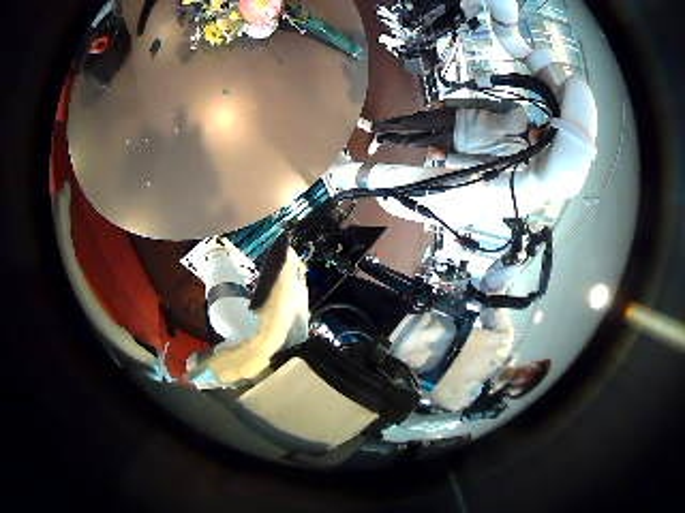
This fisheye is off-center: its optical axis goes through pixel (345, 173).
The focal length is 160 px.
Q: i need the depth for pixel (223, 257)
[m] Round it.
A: 0.30 m.
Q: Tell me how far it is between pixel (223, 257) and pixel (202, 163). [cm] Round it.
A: 23 cm.
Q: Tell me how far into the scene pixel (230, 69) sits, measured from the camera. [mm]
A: 231 mm.
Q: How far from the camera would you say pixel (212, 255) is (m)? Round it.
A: 0.29 m.
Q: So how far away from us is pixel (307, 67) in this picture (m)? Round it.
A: 0.34 m.
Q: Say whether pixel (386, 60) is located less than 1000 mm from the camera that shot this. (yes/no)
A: No.
